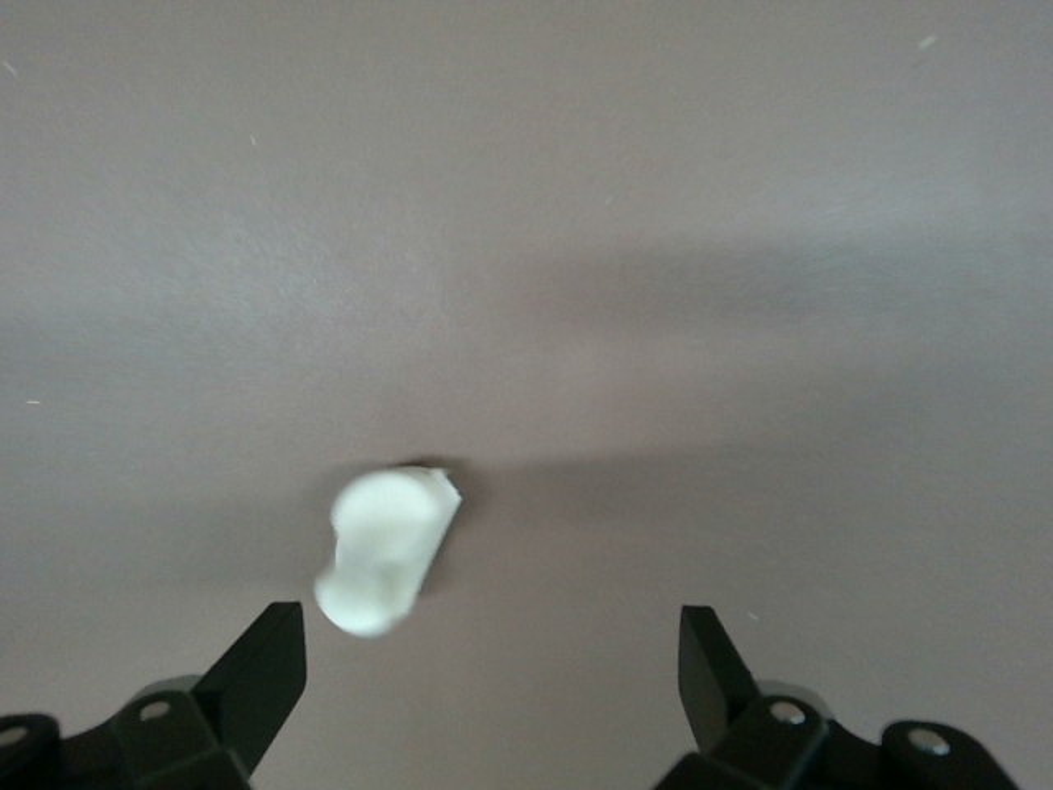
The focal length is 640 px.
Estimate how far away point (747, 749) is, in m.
0.10
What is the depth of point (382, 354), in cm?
25.9
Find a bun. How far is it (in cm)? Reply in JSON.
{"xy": [387, 553], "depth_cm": 25.8}
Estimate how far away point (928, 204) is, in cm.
25.4
